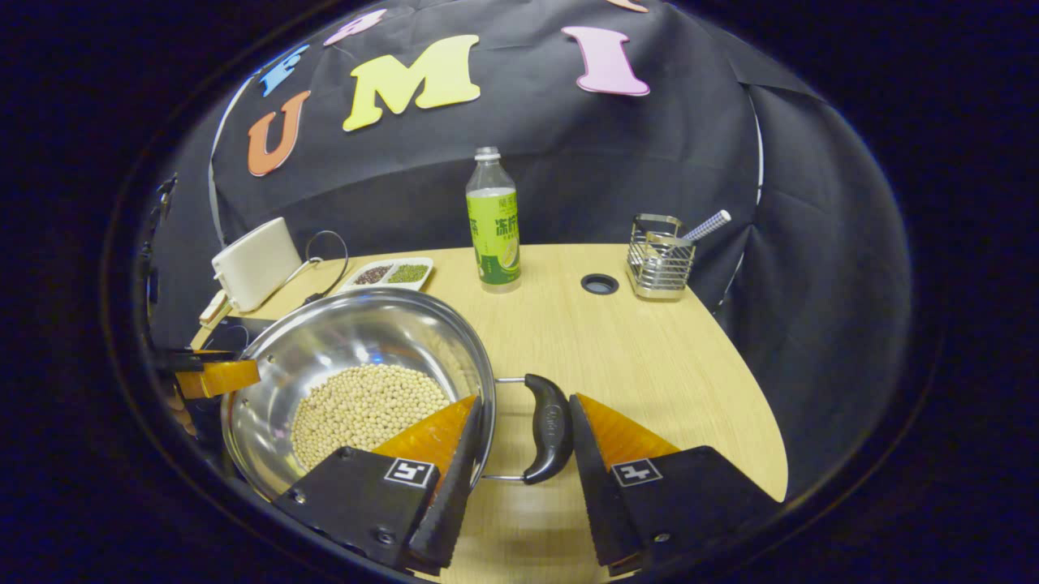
[request] Find the true width of the green bottle at (492, 187). (in cm)
[reply] 5.9
[request] Depth reading at the green bottle at (492, 187)? (in cm)
[reply] 27.9
[request] Along the viewing direction, how far away is the pot at (380, 325)? (in cm)
[reply] 23.2
